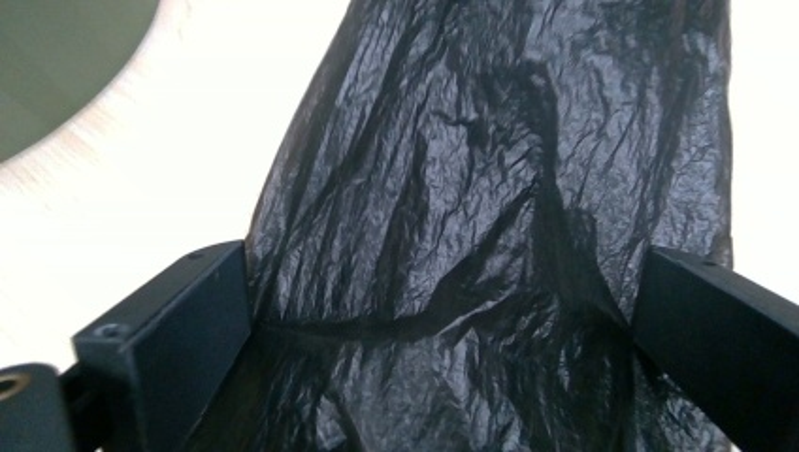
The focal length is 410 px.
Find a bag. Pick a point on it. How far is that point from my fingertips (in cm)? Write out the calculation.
Where the fingertips would meet: at (431, 249), depth ≈ 11.2 cm
Bag: at (489, 206), depth ≈ 9.8 cm
Forward = object depth − fingertip depth = 9.8 − 11.2 = -1.4 cm
Right of the fingertips ≈ 1.3 cm
Down from the fingertips ≈ -1.1 cm
Straight-line distance = √(forward² + right² + down²) = √((-1.4)² + 1.3² + (-1.1)²) = 2.2 cm
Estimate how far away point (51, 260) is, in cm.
10.2
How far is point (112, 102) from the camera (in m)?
0.12
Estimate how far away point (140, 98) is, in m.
0.12
